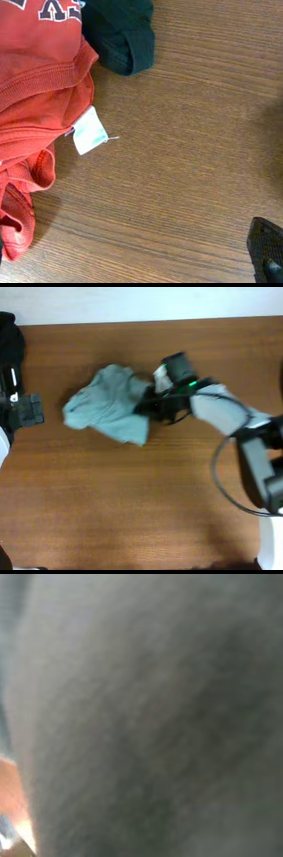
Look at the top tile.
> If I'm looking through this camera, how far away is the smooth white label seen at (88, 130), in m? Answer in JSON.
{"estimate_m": 0.245}
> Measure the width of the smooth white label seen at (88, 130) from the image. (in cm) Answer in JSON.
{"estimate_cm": 3.0}
